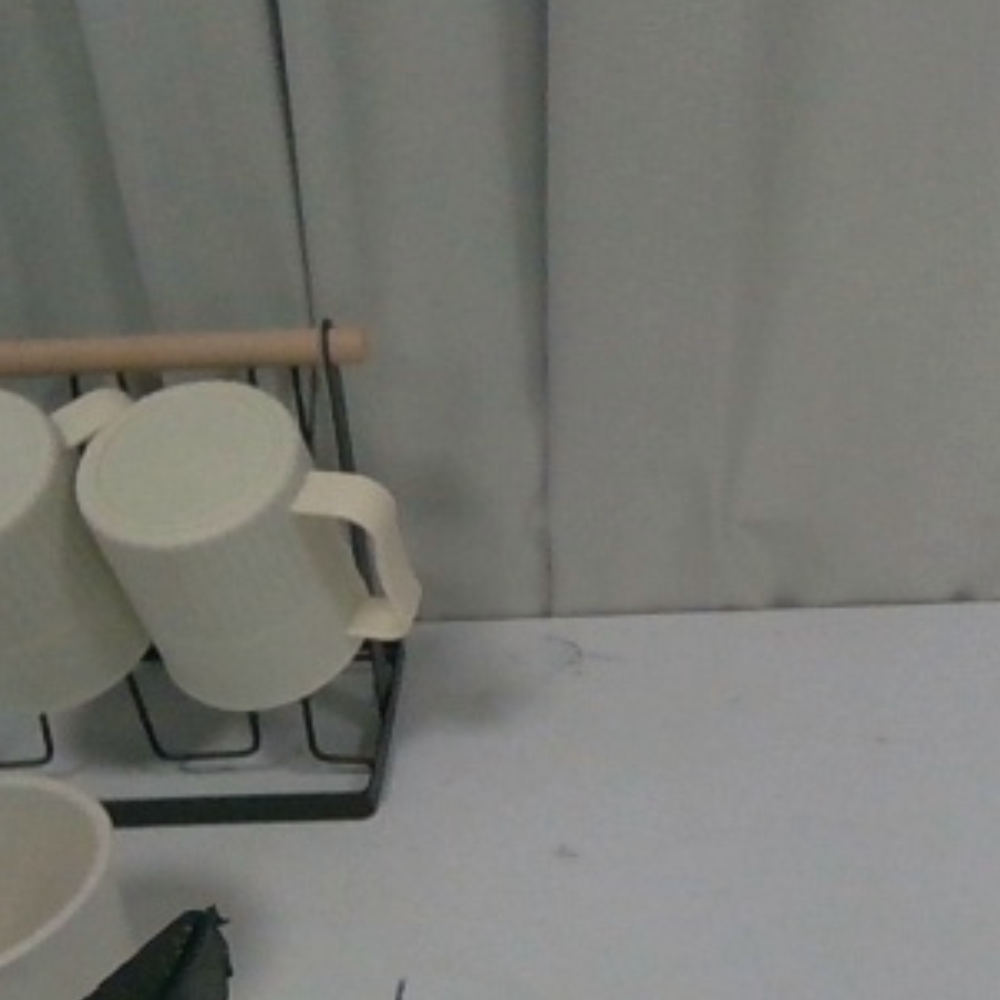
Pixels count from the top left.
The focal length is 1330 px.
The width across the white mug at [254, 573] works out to 9 centimetres.
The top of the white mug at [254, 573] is 17 centimetres above the table.
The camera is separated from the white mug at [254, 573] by 44 centimetres.
